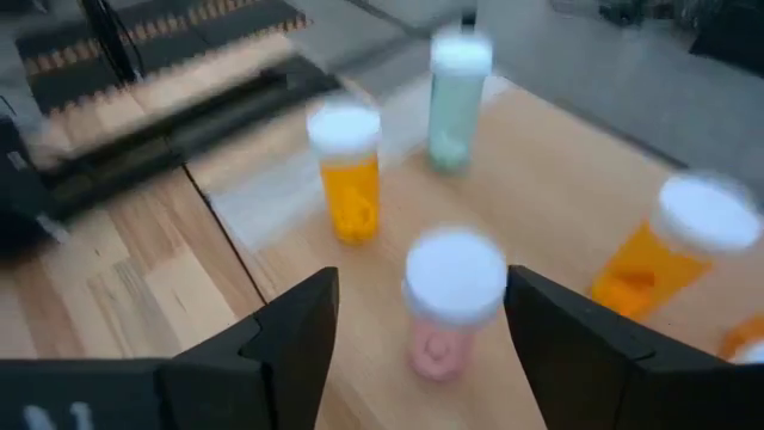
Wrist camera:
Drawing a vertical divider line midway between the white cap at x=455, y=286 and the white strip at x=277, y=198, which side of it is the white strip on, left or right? Left
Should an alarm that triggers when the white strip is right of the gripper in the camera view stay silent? Yes
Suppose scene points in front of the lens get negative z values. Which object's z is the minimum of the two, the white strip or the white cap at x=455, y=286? The white strip
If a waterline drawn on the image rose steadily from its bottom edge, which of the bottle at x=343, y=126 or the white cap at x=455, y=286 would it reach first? The white cap
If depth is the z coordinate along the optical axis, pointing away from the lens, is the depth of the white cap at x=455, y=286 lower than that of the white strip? Yes
